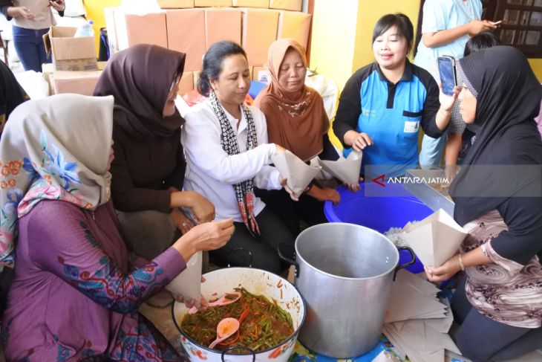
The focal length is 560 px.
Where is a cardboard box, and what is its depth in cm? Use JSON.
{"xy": [50, 70], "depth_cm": 322.2}
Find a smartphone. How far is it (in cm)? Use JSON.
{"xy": [447, 73], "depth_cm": 199.6}
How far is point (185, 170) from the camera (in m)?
2.173
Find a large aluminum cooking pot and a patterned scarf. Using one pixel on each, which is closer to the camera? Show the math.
Large aluminum cooking pot: pixel (344, 286), depth ≈ 171.3 cm
Patterned scarf: pixel (234, 149), depth ≈ 212.7 cm
Compare the depths: 171.3 < 212.7
Closer to the camera: large aluminum cooking pot
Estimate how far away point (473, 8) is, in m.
2.900
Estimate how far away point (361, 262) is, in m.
1.997
